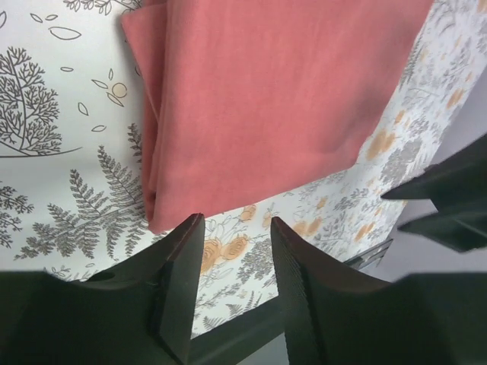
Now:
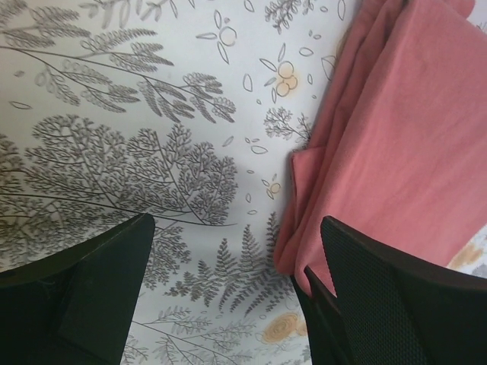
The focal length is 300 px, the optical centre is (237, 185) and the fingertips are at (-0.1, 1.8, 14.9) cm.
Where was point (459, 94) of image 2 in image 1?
out of view
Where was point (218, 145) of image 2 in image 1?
out of view
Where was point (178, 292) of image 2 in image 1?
[37, 251]
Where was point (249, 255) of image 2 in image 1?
[122, 185]
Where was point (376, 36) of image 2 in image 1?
out of view
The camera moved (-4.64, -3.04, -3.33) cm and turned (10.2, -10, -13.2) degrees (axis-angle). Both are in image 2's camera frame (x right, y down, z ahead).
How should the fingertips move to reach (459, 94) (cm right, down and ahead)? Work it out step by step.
Same point in image 1: out of view, so can't triangulate
Estimated depth ≈ 19.1 cm
Right of the camera ≈ 14.4 cm
Down from the camera ≈ -5.9 cm
Offset = (right, down, depth) - fingertips = (14.4, -5.9, 19.1) - (-0.1, 1.8, 14.9) = (14.5, -7.7, 4.2) cm
Is that point where the fingertips would close? no
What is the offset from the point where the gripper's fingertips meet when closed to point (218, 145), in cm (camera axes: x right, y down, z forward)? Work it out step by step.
Same point in image 1: out of view, so can't triangulate
Estimated depth ≈ 16.0 cm
Right of the camera = (x - centre x) * depth / focal length = (218 - 237) * 16.0 / 300 = -1.0 cm
Down from the camera = (y - centre y) * depth / focal length = (145 - 185) * 16.0 / 300 = -2.1 cm
Offset = (right, down, depth) - fingertips = (-1.0, -2.1, 16.0) - (-0.1, 1.8, 14.9) = (-0.9, -3.9, 1.1) cm
Is that point where the fingertips would close? no
